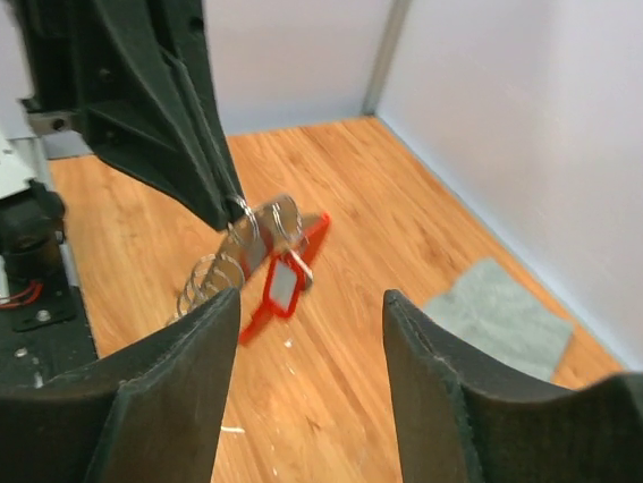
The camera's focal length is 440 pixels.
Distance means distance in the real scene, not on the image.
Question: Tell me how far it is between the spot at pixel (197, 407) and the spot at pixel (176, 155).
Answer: 11.5cm.

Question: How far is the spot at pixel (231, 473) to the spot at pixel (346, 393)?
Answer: 16.9cm.

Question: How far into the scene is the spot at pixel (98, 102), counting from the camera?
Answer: 19.1cm.

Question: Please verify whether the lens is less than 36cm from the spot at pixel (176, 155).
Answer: Yep.

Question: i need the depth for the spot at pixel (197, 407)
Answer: 10.3cm.

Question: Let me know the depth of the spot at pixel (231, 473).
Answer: 48.3cm.

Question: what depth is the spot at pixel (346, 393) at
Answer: 57.3cm.

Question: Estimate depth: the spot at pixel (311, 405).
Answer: 55.4cm.

